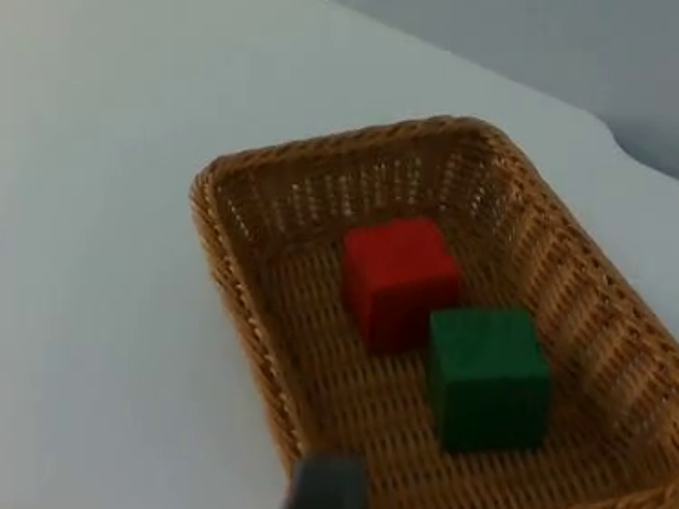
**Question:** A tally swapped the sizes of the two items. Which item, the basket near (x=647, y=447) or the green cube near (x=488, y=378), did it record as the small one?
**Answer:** The basket.

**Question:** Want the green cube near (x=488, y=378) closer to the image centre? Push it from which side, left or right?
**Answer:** Right.

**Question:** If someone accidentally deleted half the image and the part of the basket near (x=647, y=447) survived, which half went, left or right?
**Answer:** Left.

